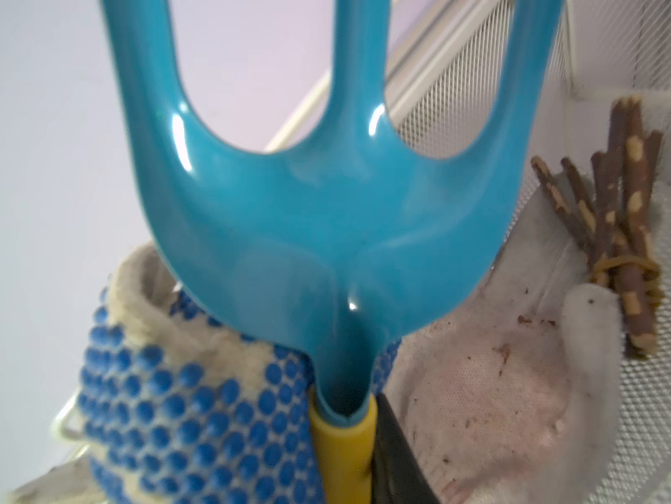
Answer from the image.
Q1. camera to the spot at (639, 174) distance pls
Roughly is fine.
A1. Around 12cm.

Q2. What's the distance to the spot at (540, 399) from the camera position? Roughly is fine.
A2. Approximately 13cm.

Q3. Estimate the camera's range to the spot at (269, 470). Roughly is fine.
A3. It's 5cm away.

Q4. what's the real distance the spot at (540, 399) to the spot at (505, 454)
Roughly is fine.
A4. It comes to 3cm.

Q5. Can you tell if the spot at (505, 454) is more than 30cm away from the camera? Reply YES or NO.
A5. NO

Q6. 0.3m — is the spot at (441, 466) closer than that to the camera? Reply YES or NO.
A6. YES

